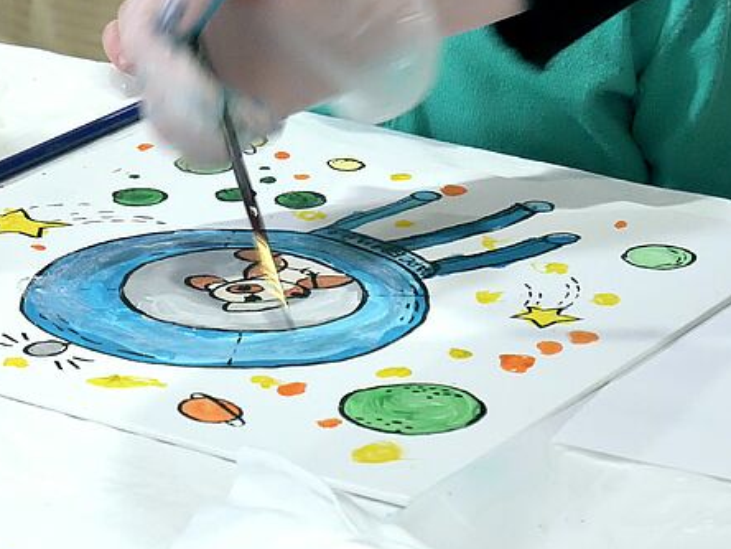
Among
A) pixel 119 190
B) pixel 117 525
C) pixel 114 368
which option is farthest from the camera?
pixel 119 190

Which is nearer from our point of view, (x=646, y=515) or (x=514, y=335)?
(x=646, y=515)

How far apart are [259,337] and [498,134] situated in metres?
0.41

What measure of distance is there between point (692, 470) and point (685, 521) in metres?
0.03

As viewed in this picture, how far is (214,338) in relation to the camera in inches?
29.6

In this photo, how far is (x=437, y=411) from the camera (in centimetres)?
68

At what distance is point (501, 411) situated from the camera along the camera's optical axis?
2.24 feet

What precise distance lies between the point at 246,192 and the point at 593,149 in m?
0.38

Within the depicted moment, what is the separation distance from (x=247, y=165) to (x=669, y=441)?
1.23ft

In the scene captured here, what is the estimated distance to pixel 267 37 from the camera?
2.67ft

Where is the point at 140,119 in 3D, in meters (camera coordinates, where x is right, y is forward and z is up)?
(-0.14, 1.03, 0.09)

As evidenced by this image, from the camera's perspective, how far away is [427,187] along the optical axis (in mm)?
943

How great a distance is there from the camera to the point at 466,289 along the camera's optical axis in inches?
31.6

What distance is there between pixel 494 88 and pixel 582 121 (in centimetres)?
6

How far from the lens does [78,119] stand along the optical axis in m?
1.05

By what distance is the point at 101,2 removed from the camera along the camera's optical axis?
242 centimetres

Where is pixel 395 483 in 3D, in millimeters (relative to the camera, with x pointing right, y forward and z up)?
(11, 627, -77)

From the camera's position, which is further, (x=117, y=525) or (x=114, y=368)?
(x=114, y=368)

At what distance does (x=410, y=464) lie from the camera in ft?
2.10

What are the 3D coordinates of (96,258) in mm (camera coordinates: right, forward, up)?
(-132, 829, 8)

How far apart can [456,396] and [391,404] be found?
0.03 meters

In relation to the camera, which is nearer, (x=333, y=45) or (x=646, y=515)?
(x=646, y=515)

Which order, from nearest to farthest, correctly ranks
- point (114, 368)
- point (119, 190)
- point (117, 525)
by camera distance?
point (117, 525) → point (114, 368) → point (119, 190)
